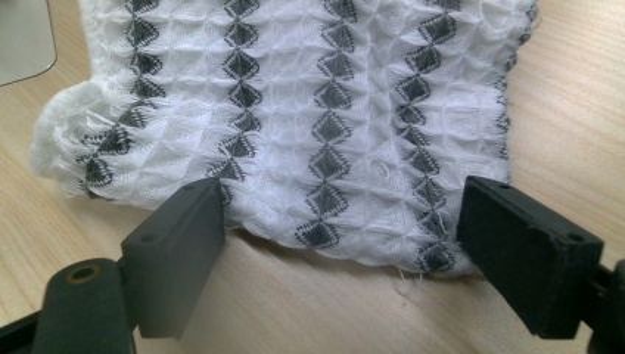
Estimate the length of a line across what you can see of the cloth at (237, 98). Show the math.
Real size ≈ 12.6 cm
Edges: (91, 75), (504, 141)
Apparent size = sqrt((504 - 91)^2 + (141 - 75)^2) = 418 px
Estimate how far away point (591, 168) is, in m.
0.119
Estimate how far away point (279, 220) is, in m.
0.083
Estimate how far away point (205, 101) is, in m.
0.097
